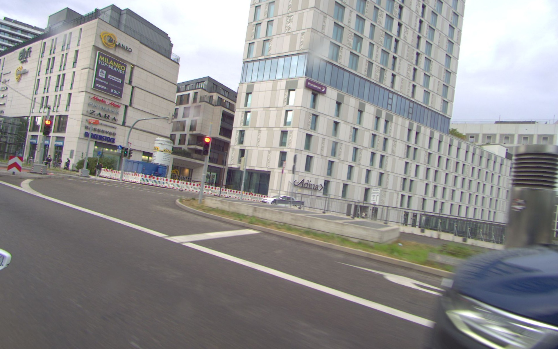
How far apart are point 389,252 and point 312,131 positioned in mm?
33696

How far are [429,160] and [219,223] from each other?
5620 centimetres

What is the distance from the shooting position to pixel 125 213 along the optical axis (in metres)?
8.83

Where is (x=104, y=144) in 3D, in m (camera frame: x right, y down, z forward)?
(-26.87, -5.52, 43.88)

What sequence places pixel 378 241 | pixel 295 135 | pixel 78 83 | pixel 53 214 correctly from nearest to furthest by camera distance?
pixel 53 214
pixel 378 241
pixel 295 135
pixel 78 83

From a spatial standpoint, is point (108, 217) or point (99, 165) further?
point (99, 165)

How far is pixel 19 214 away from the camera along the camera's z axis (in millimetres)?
6793

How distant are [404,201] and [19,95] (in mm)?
75013

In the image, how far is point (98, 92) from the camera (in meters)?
42.0

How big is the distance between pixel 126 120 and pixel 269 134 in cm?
2358

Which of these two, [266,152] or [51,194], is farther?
[266,152]

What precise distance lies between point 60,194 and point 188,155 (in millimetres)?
49088

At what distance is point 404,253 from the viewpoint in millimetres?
7999

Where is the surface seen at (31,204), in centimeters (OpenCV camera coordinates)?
(-722, 62, 834)

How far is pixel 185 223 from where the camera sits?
28.1 ft

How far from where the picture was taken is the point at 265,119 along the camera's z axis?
1678 inches

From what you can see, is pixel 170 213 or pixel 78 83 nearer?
pixel 170 213

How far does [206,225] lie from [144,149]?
4579cm

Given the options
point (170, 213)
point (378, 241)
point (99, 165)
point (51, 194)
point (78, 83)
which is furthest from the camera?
point (78, 83)

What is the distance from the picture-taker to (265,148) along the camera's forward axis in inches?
1658

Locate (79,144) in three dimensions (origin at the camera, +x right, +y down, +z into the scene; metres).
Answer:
(-28.56, -5.21, 40.76)

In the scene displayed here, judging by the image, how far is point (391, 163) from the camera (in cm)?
4963

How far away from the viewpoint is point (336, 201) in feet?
143
